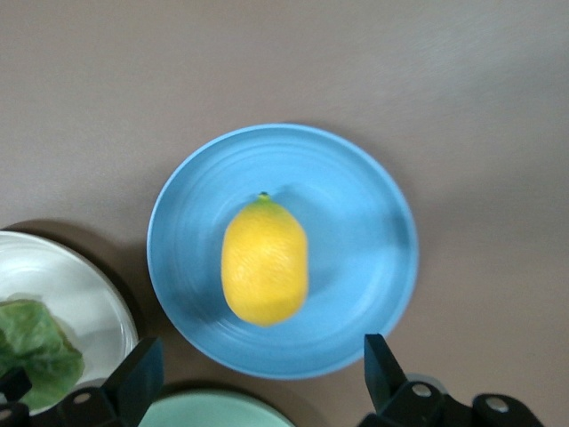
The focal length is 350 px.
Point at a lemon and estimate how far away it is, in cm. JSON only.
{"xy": [265, 244], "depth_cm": 21.1}
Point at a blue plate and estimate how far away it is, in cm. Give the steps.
Pixel: (350, 208)
Endpoints: (148, 251), (417, 251)
Span in the image = 417 - 148 = 269 px
True span ≈ 19.5 cm
Depth = focal length · true span / span in the image = 350 · 19.5 / 269 = 25.4 cm
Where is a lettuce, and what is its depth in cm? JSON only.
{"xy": [34, 344], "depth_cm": 27.2}
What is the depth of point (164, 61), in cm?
24.9
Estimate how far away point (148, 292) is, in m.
0.292
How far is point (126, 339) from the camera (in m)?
0.280
